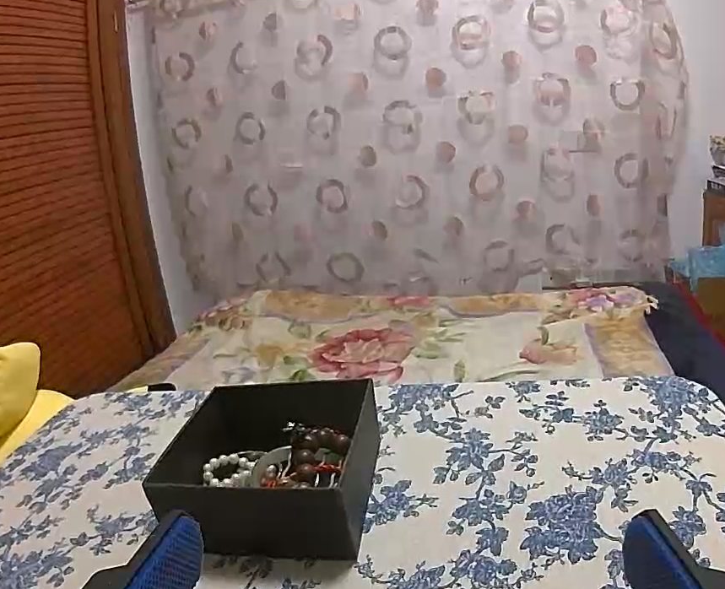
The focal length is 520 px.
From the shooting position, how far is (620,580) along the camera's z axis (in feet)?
0.725

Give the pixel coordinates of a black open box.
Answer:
(268,478)

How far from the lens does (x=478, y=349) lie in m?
1.198

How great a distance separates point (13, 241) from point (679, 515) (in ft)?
4.038

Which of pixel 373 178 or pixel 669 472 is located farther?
pixel 373 178

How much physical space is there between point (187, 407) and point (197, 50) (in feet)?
6.935

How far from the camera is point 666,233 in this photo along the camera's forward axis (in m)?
1.945

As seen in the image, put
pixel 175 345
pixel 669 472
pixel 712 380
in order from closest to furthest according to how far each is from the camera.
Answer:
pixel 669 472
pixel 712 380
pixel 175 345

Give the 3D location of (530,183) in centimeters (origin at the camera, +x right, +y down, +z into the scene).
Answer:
(68.2, -47.6, 205.1)

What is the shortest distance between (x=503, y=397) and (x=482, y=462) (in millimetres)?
94

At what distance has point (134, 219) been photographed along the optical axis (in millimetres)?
1500

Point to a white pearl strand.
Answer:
[228, 470]

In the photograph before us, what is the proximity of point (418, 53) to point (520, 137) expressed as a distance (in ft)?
1.781

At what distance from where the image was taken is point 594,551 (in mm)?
246

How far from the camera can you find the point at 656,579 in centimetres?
7.3

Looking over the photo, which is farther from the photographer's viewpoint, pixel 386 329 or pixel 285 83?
pixel 285 83

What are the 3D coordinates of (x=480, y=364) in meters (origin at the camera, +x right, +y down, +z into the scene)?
(0.261, 0.152, 1.123)

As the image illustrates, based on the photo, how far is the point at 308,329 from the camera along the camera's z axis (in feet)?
4.754

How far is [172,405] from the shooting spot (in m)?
0.503
